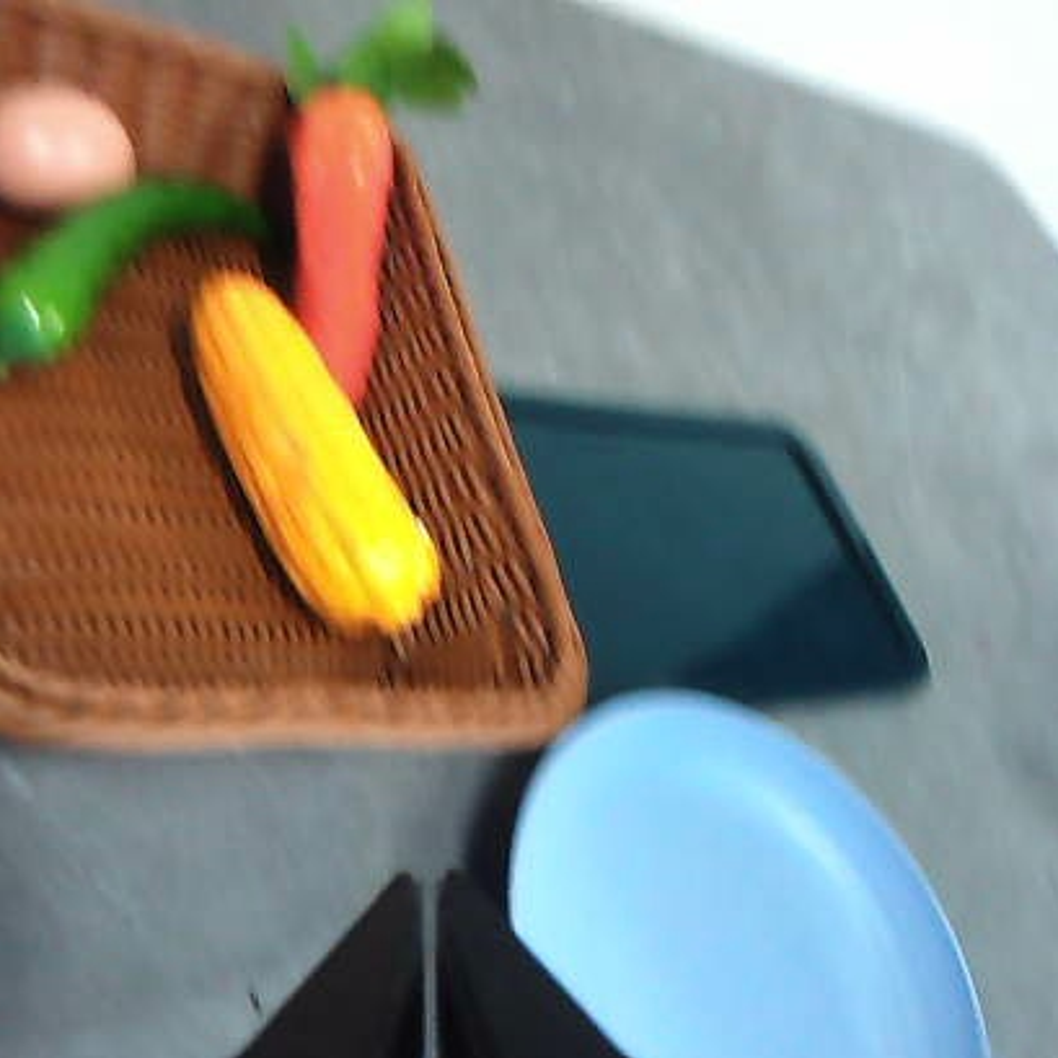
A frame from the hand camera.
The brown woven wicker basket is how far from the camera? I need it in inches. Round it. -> 14 inches
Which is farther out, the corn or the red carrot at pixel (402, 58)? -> the red carrot
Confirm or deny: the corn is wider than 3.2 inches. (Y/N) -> N
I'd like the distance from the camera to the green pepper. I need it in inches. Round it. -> 14 inches
